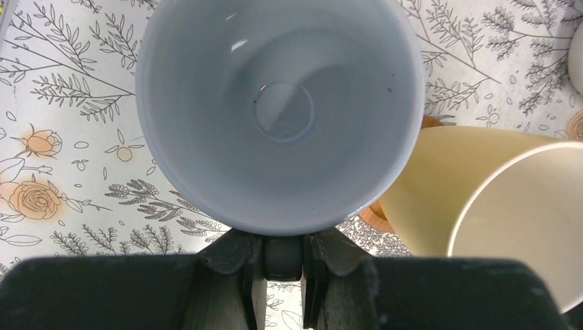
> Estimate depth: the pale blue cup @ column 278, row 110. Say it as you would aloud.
Fourteen centimetres
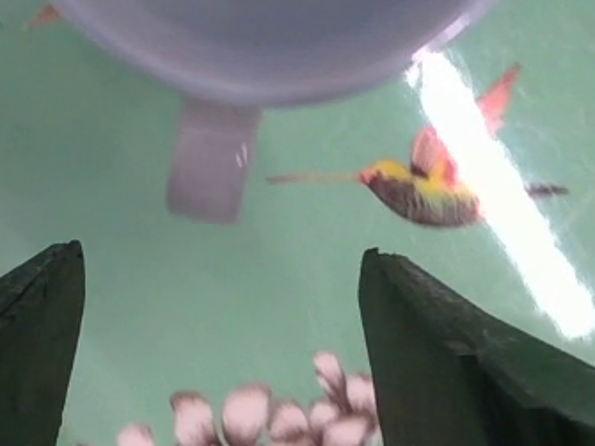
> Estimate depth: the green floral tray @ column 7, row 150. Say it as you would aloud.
Twenty-one centimetres
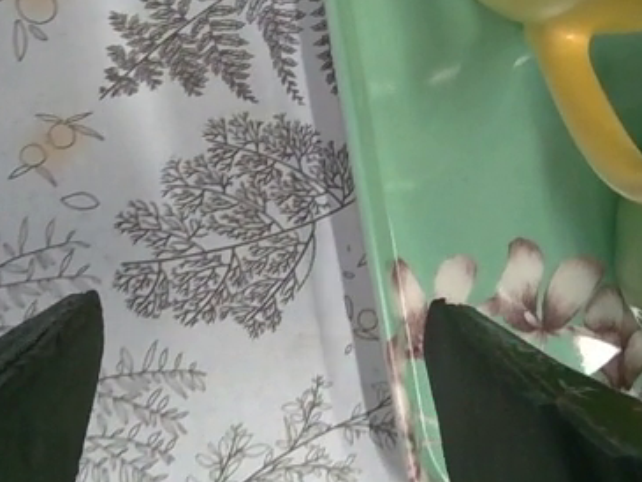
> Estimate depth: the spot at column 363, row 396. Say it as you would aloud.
Twenty-two centimetres
